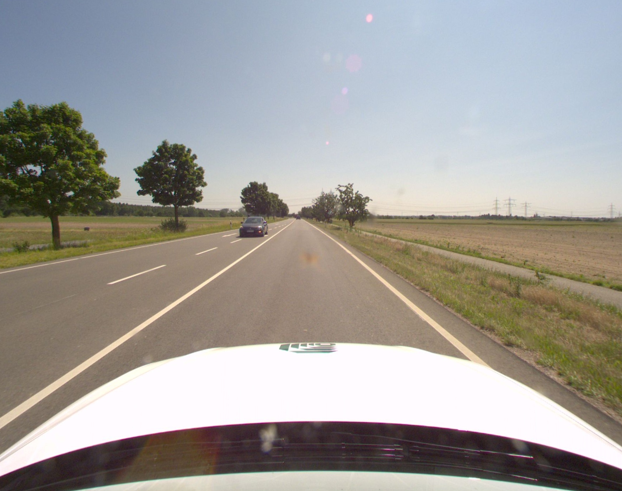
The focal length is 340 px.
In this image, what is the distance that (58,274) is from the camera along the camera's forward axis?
930cm

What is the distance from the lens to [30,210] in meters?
14.8

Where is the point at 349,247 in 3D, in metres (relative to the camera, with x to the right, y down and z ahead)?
(1.83, 0.04, 16.69)

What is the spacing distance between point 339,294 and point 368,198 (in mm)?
35780

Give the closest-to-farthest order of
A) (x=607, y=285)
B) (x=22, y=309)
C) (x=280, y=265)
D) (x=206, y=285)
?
(x=22, y=309) → (x=206, y=285) → (x=280, y=265) → (x=607, y=285)

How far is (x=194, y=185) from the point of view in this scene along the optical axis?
32.5 metres

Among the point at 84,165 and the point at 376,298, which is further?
the point at 84,165

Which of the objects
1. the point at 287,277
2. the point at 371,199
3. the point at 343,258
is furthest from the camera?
the point at 371,199

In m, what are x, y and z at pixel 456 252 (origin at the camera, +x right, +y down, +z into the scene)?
(10.81, 0.46, 26.04)

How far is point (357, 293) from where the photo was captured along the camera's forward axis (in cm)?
677

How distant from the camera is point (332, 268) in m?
9.98

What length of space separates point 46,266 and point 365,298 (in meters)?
10.5

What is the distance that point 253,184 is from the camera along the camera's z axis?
7740 centimetres

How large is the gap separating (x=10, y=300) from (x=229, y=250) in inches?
358

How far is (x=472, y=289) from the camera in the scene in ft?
24.3

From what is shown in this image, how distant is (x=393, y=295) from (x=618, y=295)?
1033 centimetres

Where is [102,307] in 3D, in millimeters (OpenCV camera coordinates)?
(-3541, 1031, 5873)

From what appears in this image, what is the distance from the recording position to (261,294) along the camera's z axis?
6776 mm

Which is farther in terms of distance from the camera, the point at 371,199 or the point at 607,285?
the point at 371,199

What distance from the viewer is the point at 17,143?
14678mm

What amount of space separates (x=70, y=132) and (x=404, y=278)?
1681 centimetres

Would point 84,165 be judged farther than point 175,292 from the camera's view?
Yes

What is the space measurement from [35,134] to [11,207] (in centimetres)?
342
